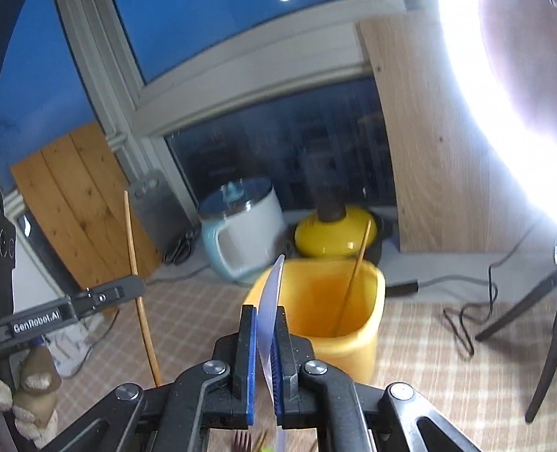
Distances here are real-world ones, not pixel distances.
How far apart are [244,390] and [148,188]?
0.760 m

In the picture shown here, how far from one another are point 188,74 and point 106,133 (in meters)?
0.325

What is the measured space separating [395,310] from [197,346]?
1.096 ft

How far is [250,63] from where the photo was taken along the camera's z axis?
47.1 centimetres

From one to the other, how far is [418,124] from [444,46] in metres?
0.142

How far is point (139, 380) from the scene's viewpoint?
39.4 centimetres

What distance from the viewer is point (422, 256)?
0.465 meters

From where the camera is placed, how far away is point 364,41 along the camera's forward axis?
0.371m

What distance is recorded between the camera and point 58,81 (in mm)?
518

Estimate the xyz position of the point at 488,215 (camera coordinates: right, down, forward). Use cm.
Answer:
(36.2, -2.3, 38.2)

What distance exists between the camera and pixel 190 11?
0.464 m

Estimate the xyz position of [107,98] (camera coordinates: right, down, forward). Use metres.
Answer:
(-0.470, -0.368, 0.616)

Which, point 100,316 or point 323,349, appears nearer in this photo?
point 323,349

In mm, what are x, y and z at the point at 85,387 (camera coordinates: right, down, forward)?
(-384, 323, 391)

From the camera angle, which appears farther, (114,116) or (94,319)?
(114,116)

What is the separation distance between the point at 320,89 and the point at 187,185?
495 millimetres

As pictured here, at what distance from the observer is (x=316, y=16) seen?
0.377m

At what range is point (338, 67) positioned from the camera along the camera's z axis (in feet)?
1.370

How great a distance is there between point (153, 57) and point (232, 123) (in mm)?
279

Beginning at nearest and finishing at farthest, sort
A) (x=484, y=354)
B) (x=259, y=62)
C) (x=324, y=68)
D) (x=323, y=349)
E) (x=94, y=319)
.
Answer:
(x=323, y=349)
(x=484, y=354)
(x=324, y=68)
(x=259, y=62)
(x=94, y=319)

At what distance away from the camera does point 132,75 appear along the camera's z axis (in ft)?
1.935

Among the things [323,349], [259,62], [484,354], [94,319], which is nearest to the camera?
[323,349]

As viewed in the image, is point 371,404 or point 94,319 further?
point 94,319
